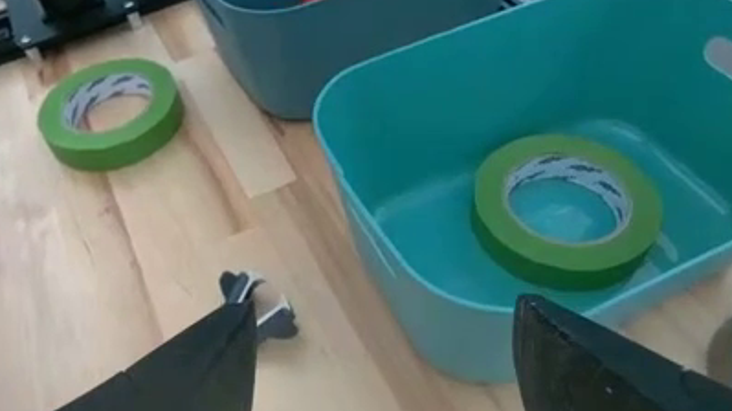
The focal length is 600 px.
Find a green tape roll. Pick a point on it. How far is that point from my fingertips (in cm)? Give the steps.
Where the fingertips would meet: pixel (391, 319), depth ≈ 10.9 cm
Green tape roll: pixel (578, 266), depth ≈ 36.3 cm
Forward = object depth − fingertip depth = 36.3 − 10.9 = 25.4 cm
Right of the fingertips ≈ 14.0 cm
Down from the fingertips ≈ 1.2 cm
Total distance = √(forward² + right² + down²) = √(25.4² + 14.0² + 1.2²) = 29.0 cm
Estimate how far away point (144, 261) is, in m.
0.429
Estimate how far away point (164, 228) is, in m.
0.447
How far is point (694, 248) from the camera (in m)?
0.390
